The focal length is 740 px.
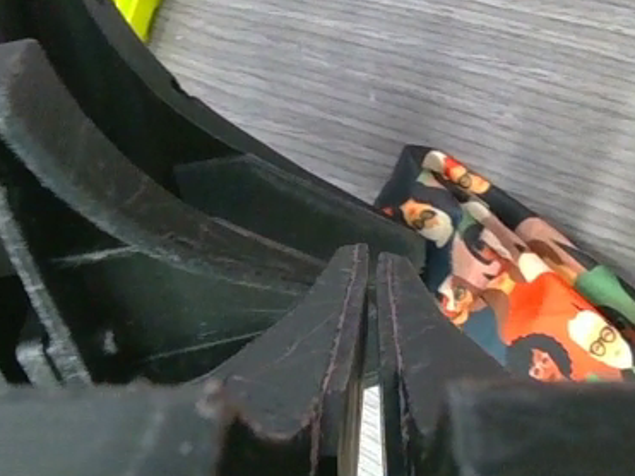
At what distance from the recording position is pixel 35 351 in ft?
0.49

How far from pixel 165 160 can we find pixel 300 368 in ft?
0.35

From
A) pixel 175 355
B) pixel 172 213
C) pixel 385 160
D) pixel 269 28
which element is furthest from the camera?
pixel 269 28

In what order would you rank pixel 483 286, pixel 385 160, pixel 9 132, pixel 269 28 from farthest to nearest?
pixel 269 28 > pixel 385 160 > pixel 483 286 > pixel 9 132

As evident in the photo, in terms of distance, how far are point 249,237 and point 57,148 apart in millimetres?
47

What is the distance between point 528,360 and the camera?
7.79 inches

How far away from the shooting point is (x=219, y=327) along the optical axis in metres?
0.17

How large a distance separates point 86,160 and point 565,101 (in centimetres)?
12.9

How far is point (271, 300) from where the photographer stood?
0.17 metres

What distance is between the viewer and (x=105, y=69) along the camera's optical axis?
6.71 inches

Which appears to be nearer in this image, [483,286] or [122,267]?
[122,267]

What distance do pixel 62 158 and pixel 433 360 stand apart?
0.235 feet

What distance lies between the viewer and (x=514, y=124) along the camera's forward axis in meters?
0.21

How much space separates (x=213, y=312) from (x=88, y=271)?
0.03 meters

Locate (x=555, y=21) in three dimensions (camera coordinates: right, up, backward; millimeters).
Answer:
(66, 60, -198)

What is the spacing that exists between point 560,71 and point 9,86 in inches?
5.59

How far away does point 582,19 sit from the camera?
0.633 ft

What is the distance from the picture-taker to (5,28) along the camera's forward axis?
0.15m

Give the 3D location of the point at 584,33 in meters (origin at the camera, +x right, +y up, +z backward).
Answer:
(0.073, 0.056, -0.193)

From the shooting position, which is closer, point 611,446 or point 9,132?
point 611,446

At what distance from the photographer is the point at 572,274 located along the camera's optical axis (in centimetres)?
19.4

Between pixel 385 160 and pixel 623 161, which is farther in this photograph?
pixel 385 160

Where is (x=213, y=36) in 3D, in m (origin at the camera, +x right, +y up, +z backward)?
(-0.038, 0.075, -0.275)
